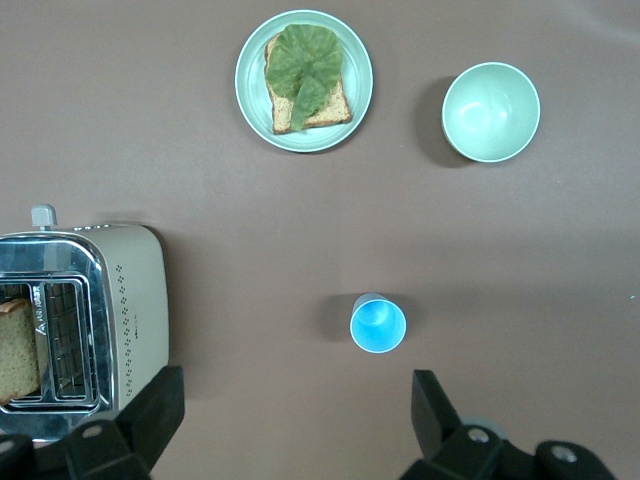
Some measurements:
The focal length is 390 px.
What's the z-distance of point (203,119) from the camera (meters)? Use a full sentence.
In this image, the depth of point (203,119) is roughly 0.588 meters.

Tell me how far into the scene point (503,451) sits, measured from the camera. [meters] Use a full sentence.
Point (503,451) lies at roughly 0.103 meters from the camera.

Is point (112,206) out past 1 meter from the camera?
no

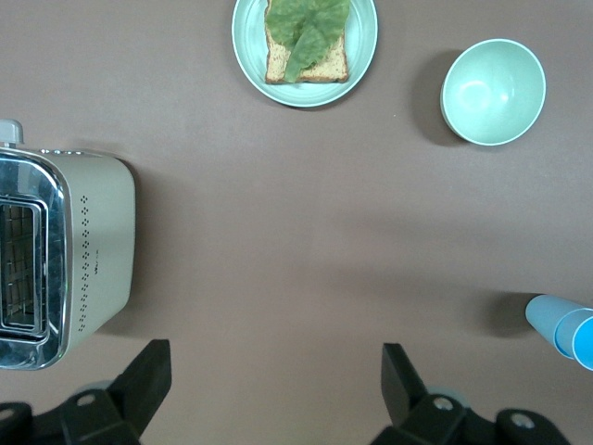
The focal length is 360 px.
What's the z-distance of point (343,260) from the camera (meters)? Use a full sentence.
In this image, the depth of point (343,260) is roughly 0.567 meters.

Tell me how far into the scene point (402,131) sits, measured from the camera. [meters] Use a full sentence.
Point (402,131) lies at roughly 0.533 meters from the camera.

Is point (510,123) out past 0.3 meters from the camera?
yes

